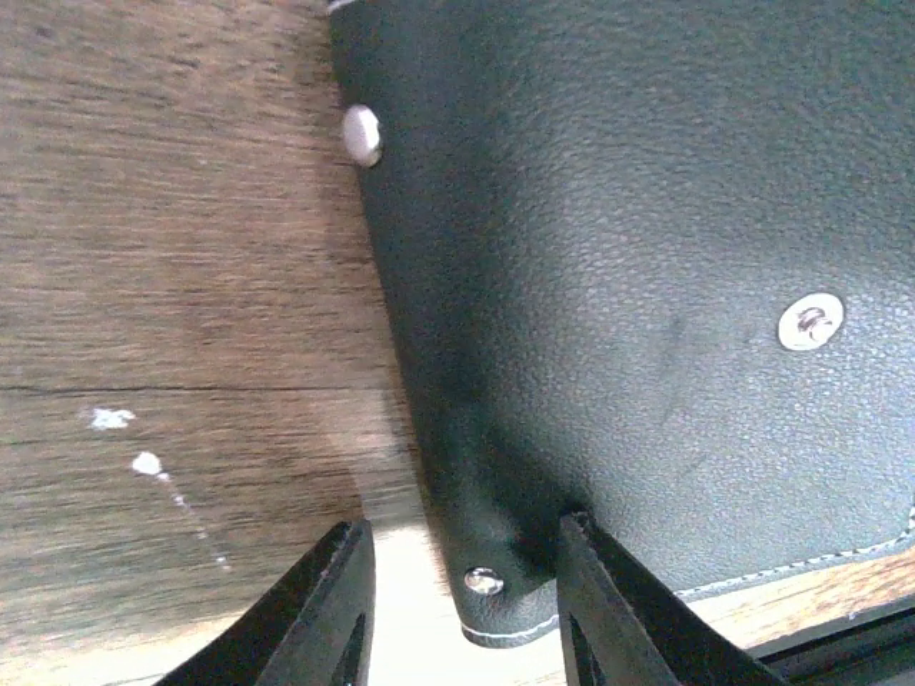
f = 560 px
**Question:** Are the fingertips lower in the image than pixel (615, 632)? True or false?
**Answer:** false

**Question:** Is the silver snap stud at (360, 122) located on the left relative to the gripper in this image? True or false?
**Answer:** true

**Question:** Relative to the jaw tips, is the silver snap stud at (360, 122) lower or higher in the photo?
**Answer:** higher

